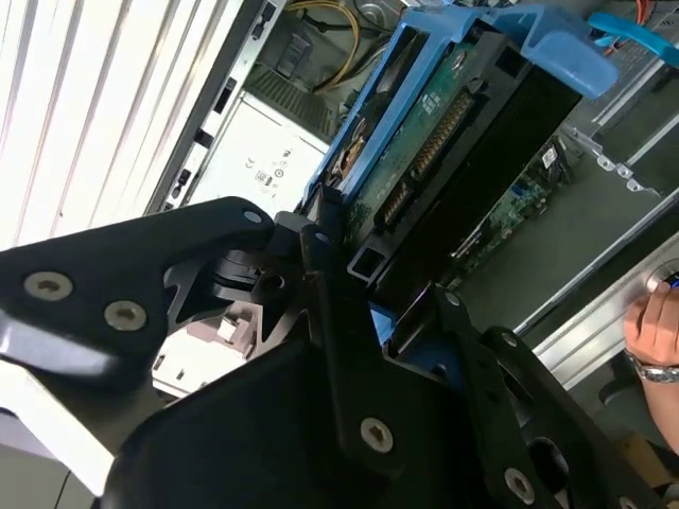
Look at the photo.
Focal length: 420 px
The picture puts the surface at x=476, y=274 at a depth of 0.530 meters.
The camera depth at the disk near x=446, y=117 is 0.113 meters.
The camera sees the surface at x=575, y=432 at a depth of 0.092 meters.
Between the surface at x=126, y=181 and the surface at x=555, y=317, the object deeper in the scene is the surface at x=126, y=181.
